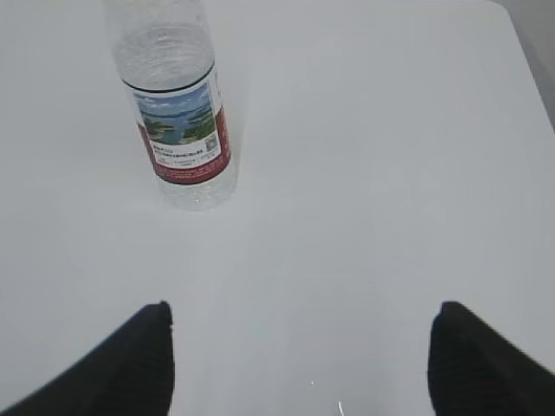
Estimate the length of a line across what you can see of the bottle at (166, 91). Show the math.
Actual span ≈ 5.8 cm
Endpoints: (129, 99), (218, 82)
Span in pixels = √((218 - 129)² + (99 - 82)²) = 91 px
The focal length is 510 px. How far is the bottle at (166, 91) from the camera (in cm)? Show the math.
Depth = focal length · actual span / span in pixels = 510 · 5.8 / 91 = 32.5 cm
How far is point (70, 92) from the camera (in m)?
0.509
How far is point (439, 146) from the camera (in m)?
0.467
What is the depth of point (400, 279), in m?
0.383
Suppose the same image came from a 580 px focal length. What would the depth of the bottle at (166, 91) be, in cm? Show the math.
Depth = focal length · actual span / span in pixels = 580 · 5.8 / 91 = 37.0 cm
